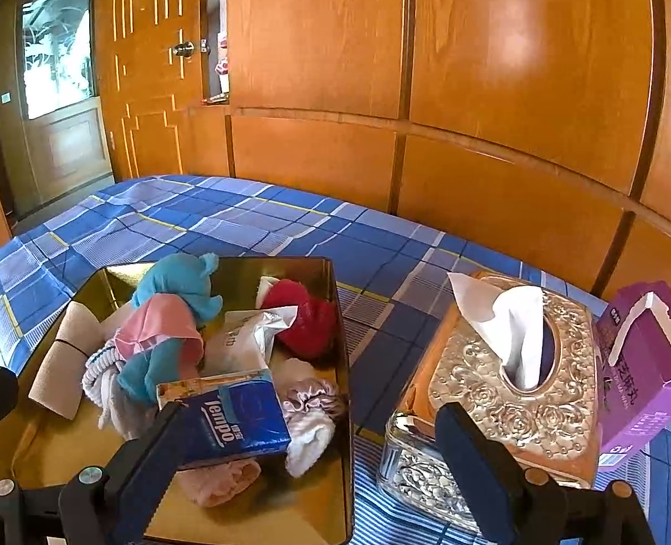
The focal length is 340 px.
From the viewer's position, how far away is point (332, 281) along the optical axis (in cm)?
32.1

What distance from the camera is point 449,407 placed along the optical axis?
99mm

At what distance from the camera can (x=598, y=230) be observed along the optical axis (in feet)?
1.31

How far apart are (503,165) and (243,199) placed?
1.478 ft

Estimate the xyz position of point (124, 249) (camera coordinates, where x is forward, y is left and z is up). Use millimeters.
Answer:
(462, 329, 44)

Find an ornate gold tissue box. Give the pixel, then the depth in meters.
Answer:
(503, 392), 0.150 meters

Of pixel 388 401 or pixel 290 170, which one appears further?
pixel 290 170

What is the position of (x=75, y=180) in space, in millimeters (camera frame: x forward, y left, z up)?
(2612, 2571, 1017)

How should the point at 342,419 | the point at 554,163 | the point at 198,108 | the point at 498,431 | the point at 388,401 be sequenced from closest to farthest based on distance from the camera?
the point at 498,431 → the point at 342,419 → the point at 388,401 → the point at 554,163 → the point at 198,108

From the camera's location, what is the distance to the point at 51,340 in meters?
0.24

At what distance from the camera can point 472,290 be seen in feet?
0.62

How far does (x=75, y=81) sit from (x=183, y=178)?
128.40 inches

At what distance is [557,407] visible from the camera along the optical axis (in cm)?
13.8

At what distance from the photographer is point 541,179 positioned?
1.385 feet

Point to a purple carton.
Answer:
(652, 365)

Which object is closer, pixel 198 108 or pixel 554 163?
pixel 554 163

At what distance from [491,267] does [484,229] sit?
0.295 ft

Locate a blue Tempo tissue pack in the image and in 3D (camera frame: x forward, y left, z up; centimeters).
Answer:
(237,426), at (17.1, 5.5, -8.6)

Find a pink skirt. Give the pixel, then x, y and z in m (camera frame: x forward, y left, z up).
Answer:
[161,328], at (0.218, 0.124, -0.038)

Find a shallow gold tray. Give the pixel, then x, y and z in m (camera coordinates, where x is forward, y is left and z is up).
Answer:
[265, 520], at (0.171, 0.043, -0.157)

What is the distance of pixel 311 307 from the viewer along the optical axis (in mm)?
311

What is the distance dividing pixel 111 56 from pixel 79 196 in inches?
74.92

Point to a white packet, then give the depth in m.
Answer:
(242,343), 0.247 m
